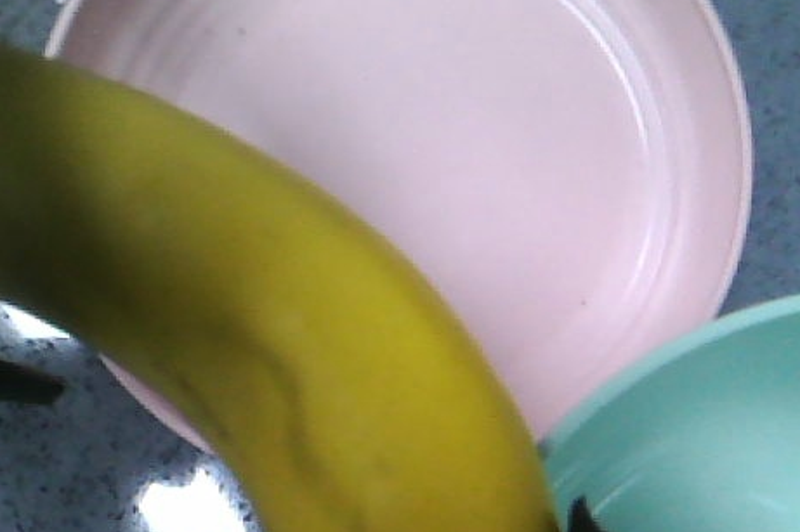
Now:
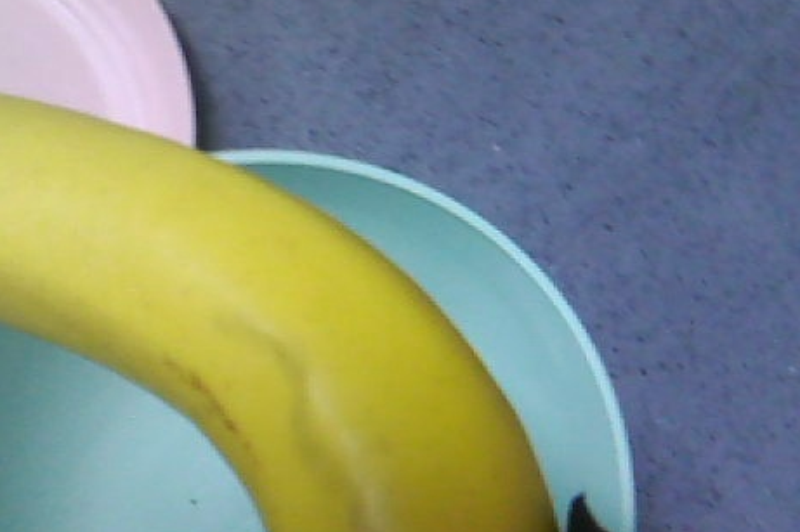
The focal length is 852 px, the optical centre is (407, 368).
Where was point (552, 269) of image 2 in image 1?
out of view
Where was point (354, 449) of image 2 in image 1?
moved
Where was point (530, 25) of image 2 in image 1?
out of view
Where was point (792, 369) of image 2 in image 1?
out of view
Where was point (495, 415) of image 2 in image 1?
moved
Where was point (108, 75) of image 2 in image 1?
[651, 129]
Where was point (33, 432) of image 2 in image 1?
out of view
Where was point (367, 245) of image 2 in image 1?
moved
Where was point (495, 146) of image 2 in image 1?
out of view
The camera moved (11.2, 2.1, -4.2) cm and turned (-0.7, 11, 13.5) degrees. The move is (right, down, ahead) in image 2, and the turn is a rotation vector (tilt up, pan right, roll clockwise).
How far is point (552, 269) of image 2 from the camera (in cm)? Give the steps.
Same point in image 1: out of view, so can't triangulate
Depth ≈ 35.7 cm
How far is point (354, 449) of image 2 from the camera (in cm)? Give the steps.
Same point in image 1: it moved, so can't triangulate
Depth ≈ 9.0 cm
